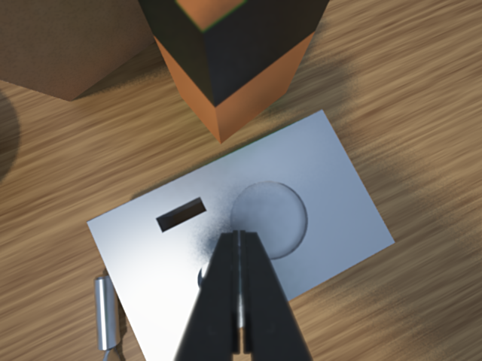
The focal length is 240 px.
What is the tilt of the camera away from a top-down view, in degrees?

7 degrees.

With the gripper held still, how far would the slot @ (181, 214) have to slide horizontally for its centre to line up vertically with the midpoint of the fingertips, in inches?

1.1 in.

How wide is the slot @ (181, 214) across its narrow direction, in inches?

0.3 in.

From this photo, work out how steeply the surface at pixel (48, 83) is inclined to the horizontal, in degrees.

68 degrees.

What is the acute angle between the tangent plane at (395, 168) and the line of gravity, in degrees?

90 degrees.

